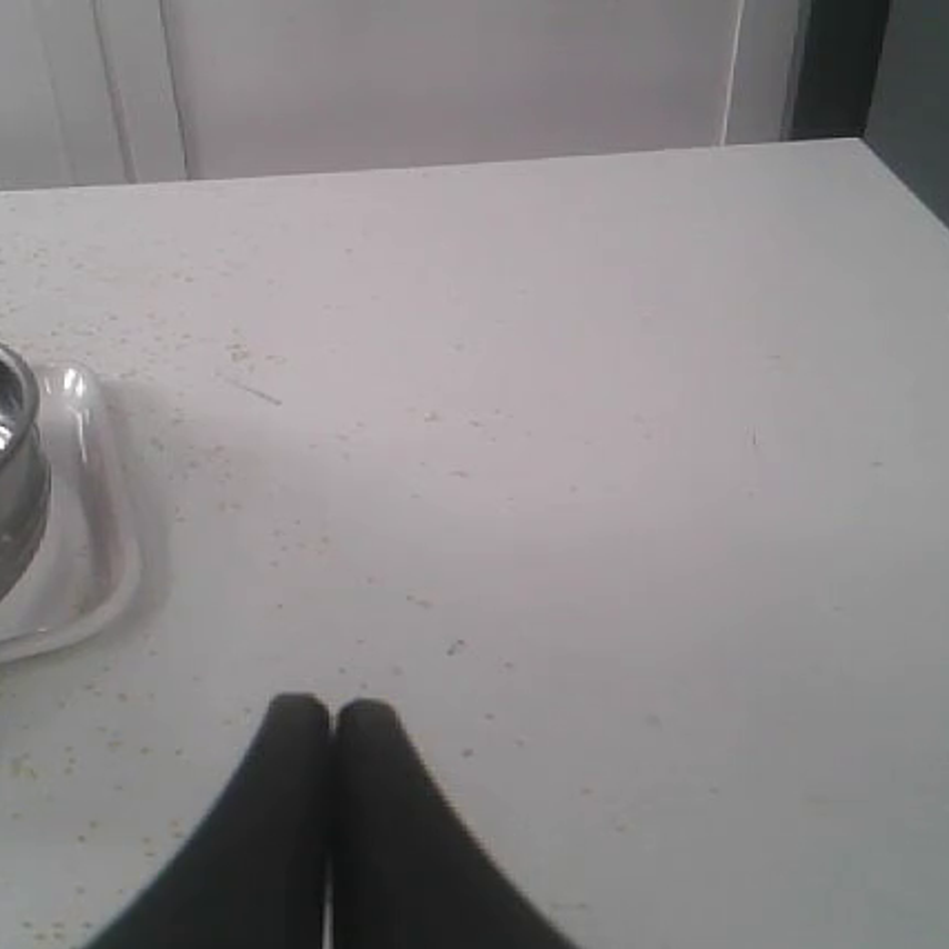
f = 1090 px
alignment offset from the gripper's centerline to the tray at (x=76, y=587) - 88mm to the left; 98mm down
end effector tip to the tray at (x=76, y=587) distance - 286mm
